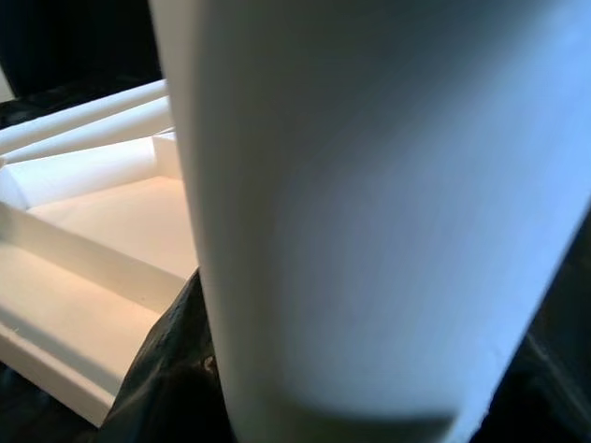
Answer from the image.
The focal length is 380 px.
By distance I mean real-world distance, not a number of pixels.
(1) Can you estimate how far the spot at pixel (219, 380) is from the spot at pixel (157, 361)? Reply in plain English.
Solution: Close to 0.4 inches.
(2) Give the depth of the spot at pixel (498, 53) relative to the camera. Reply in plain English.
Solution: About 1.6 inches from the camera.
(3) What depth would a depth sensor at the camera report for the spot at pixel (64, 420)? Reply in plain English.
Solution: Roughly 5.3 inches.
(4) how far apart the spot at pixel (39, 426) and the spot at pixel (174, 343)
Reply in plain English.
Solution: 4.3 inches
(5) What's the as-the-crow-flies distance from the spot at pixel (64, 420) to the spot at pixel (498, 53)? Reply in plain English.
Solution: Close to 6.5 inches.
